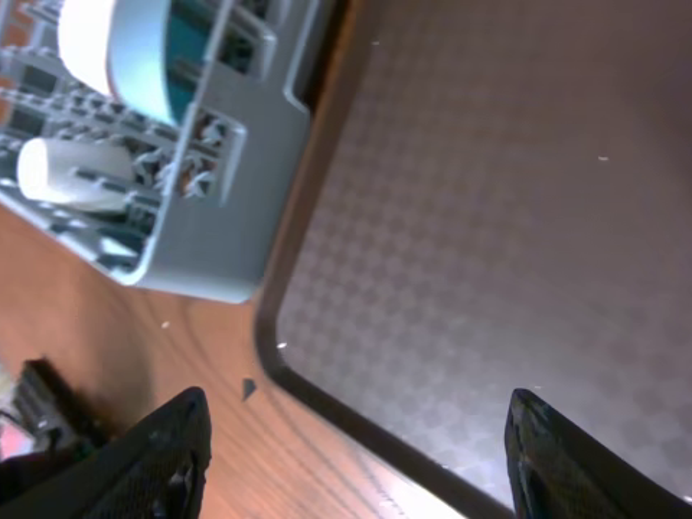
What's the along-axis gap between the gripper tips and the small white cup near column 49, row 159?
34.4 centimeters
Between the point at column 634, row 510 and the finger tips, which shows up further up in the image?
the finger tips
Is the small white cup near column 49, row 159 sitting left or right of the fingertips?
left
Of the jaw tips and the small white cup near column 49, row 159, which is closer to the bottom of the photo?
the jaw tips
